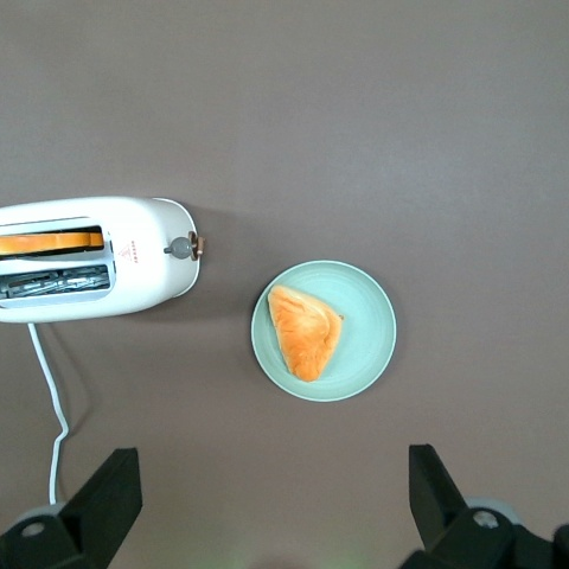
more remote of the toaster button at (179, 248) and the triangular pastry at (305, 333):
the triangular pastry
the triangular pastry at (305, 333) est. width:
9.6 cm
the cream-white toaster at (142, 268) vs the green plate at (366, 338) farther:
the green plate
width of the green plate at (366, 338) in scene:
20.3 cm
